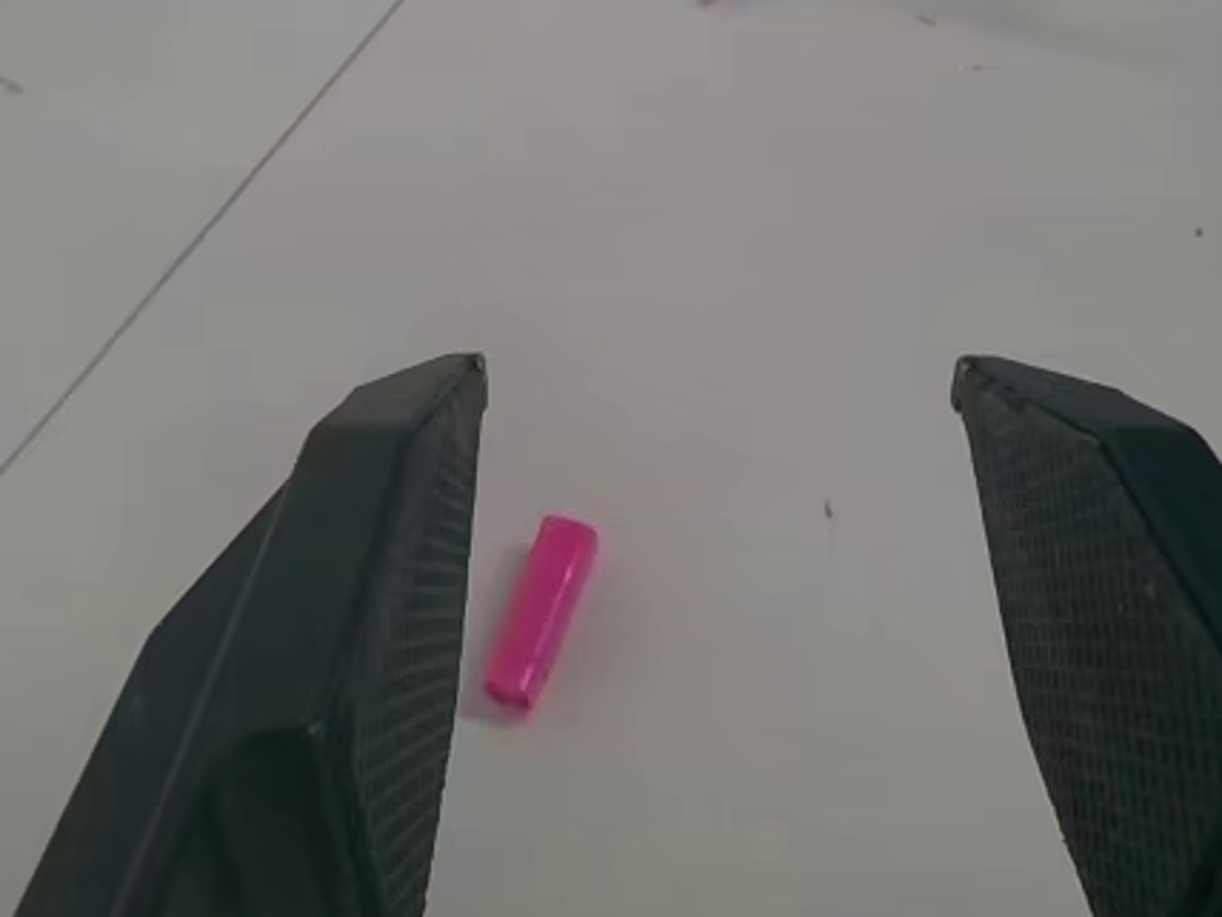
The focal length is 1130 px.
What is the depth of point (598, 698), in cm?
18.3
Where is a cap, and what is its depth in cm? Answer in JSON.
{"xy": [538, 612], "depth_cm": 18.6}
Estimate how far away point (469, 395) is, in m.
0.095
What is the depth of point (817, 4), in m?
0.323
